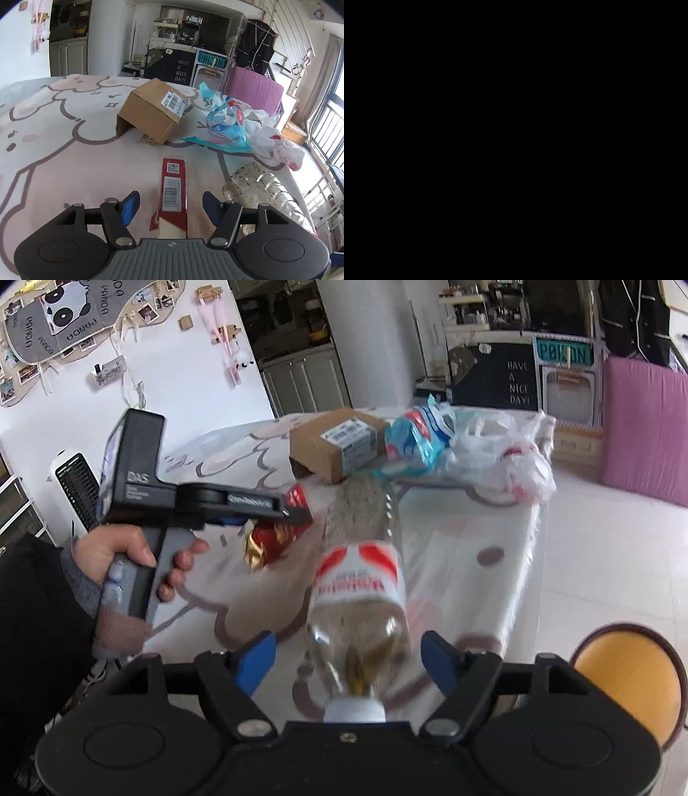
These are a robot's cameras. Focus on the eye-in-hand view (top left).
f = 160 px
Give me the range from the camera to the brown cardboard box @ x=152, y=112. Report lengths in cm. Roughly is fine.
about 22 centimetres
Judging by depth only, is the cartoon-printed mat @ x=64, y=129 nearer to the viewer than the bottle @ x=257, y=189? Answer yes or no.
no
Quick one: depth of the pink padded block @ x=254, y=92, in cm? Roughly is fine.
about 160 centimetres
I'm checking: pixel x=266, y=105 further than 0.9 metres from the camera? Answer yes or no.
yes
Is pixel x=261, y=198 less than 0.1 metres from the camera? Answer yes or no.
no
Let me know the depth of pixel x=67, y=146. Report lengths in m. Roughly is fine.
about 0.23 metres
